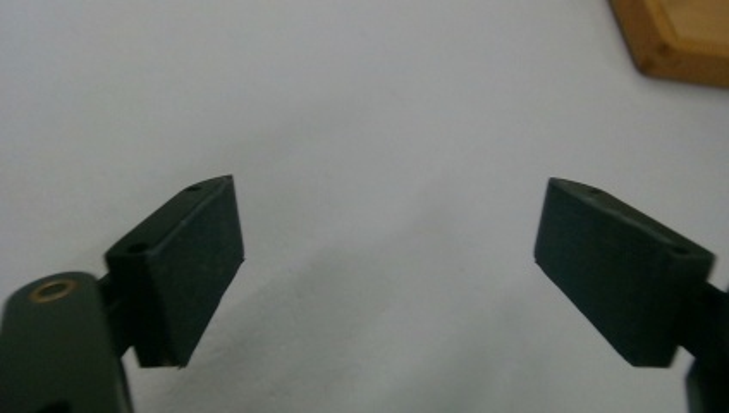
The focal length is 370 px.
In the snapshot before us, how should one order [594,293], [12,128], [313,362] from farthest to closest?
1. [12,128]
2. [313,362]
3. [594,293]

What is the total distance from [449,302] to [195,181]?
10.6 cm

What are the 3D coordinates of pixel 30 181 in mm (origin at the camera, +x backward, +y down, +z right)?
(-133, -9, -121)

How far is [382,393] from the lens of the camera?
11.7 centimetres

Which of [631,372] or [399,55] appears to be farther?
[399,55]

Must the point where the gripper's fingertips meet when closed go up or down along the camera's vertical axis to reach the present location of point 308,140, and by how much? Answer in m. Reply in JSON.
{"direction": "up", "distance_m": 0.030}

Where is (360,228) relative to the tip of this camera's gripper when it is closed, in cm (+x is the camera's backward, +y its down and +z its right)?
(-3.2, 0.6, -1.2)

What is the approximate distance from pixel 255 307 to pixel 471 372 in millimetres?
75

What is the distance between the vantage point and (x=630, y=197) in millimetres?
168

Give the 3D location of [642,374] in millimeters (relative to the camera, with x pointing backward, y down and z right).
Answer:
(-131, 59, 98)

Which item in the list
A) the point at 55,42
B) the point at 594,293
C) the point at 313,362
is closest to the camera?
the point at 594,293

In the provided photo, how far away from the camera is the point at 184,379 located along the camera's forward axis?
0.111 meters

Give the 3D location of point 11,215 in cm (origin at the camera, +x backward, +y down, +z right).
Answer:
(-12.7, 0.3, -12.1)

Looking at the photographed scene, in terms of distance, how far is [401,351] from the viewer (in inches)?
4.88

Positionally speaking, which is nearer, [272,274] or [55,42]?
[272,274]

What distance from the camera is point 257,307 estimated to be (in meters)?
0.124

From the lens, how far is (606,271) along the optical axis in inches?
3.18

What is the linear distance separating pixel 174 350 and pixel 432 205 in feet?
0.352

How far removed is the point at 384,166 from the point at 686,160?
0.154 m

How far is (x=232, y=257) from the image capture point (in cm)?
9.4

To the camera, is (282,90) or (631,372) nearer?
(631,372)

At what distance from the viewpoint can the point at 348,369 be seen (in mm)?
119

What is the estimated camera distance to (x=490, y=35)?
209mm

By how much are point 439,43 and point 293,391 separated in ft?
0.588

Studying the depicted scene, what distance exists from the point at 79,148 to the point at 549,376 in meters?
0.191

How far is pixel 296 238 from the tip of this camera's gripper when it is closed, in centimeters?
4.5

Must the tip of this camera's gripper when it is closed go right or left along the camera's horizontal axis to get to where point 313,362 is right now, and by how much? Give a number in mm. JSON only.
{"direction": "left", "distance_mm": 26}
